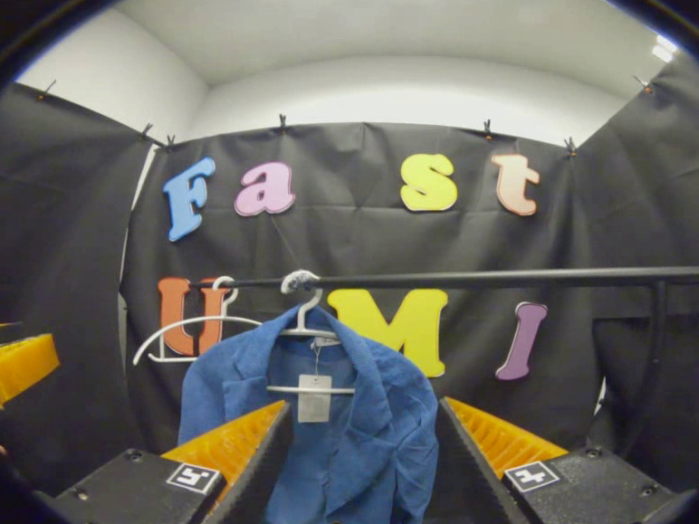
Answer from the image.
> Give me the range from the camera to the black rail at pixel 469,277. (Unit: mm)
242
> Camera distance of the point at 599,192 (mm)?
741
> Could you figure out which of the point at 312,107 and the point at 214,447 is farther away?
point at 312,107
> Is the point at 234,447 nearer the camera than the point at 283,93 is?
yes
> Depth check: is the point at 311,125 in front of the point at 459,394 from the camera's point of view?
no
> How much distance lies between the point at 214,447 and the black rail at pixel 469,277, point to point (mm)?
236
